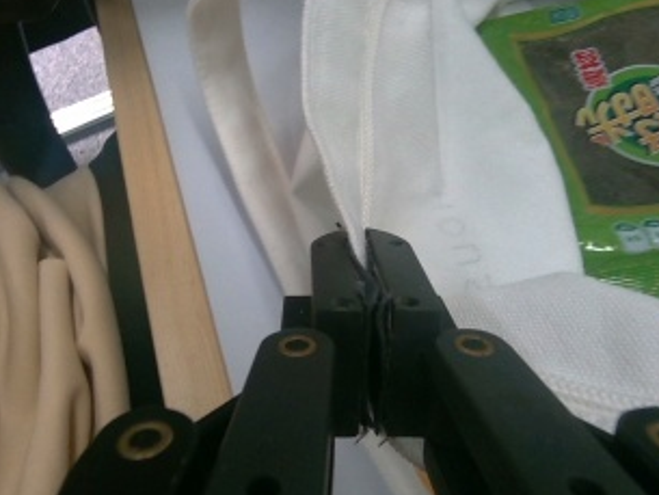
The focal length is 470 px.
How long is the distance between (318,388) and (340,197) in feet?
0.217

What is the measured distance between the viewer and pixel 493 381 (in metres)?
0.064

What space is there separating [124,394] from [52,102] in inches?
50.46

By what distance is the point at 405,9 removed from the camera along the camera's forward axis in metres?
0.154

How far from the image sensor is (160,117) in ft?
0.845

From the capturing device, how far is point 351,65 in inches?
5.04

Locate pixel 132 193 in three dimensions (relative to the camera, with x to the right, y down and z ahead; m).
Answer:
(-0.107, -0.029, 0.251)

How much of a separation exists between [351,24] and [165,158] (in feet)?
0.502

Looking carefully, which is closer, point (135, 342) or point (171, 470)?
point (171, 470)

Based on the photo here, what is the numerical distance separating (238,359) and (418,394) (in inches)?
4.79

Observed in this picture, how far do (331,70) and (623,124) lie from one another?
131mm

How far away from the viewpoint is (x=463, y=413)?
6.2 centimetres

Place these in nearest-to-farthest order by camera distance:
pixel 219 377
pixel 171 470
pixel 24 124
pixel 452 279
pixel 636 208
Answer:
pixel 171 470 < pixel 452 279 < pixel 636 208 < pixel 219 377 < pixel 24 124

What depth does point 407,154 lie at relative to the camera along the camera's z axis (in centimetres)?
15.1

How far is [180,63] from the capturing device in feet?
0.885

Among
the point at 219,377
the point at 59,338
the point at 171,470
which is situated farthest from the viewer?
the point at 59,338

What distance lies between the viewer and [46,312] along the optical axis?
26.4 cm

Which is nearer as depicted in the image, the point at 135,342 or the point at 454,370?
the point at 454,370

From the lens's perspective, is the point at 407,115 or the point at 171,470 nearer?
the point at 171,470

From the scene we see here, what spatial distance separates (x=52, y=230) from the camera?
0.308 meters

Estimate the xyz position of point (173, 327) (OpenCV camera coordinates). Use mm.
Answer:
(-69, 36, 208)

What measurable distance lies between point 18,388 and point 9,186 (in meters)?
0.184

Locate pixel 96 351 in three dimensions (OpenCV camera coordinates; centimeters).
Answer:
(-12.9, 5.7, 25.6)
